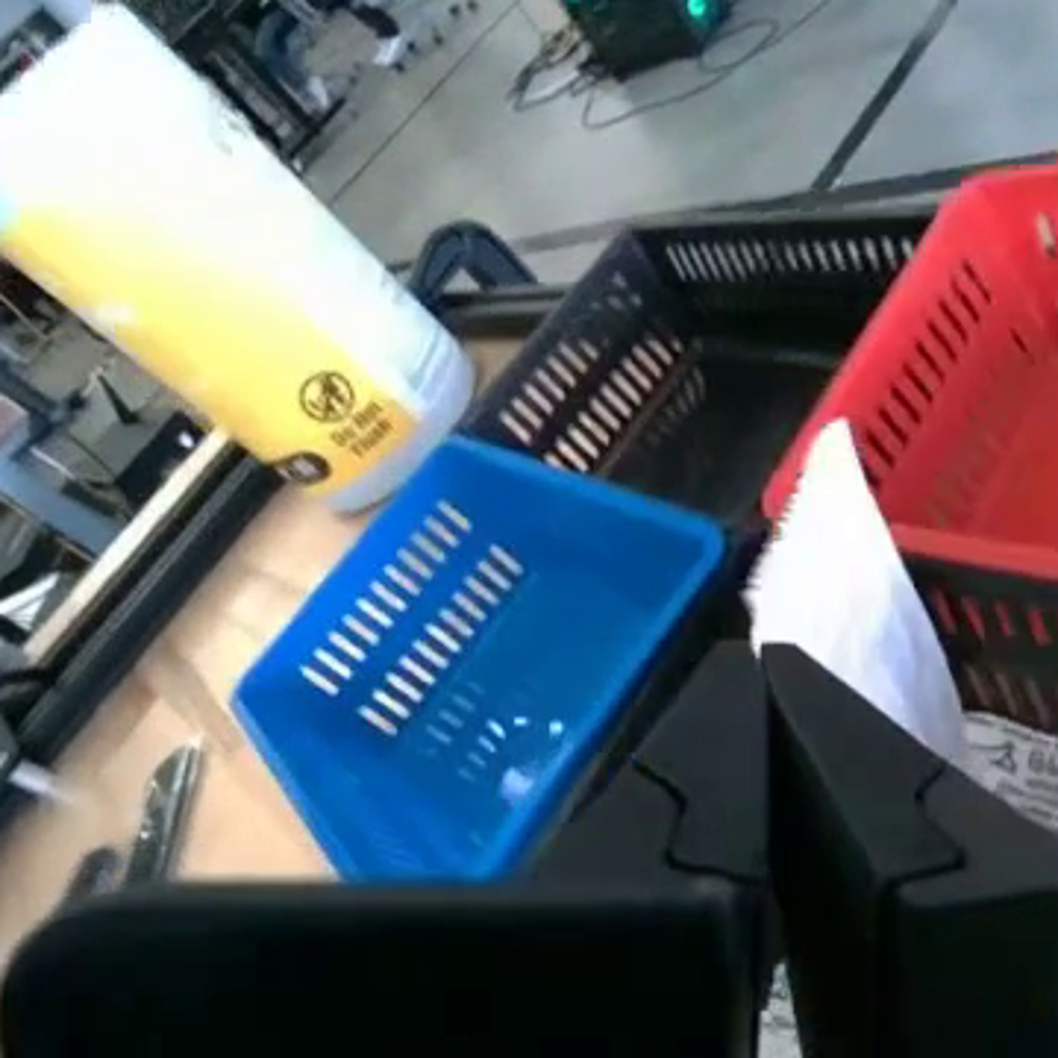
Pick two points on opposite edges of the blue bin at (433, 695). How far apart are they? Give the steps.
Real size ≈ 11.5 cm
Edge pixels: (327, 854), (578, 477)
Size in pixels = √((578 - 327)² + (854 - 477)²) = 453 px
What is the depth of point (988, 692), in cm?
19.4
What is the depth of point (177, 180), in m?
0.37
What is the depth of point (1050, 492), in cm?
24.0
